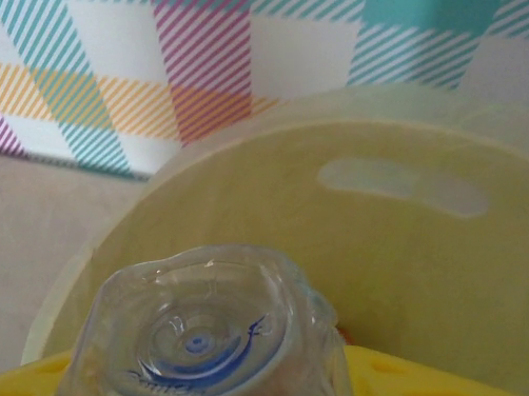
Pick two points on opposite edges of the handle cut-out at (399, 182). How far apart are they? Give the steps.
Actual size ≈ 8.4 cm
Opposite edges: (323, 166), (488, 201)
Size in the image = sqrt((488 - 323)^2 + (201 - 166)^2) = 169 px
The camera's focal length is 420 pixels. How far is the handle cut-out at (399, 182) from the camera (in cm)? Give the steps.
Depth = focal length * actual size / size in the image = 420 * 8.4 / 169 = 20.9 cm
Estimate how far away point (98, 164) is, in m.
0.597
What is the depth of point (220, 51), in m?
0.374
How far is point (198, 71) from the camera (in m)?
0.402
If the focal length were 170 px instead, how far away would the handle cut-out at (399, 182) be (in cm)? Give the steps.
Depth = focal length * actual size / size in the image = 170 * 8.4 / 169 = 8.4 cm
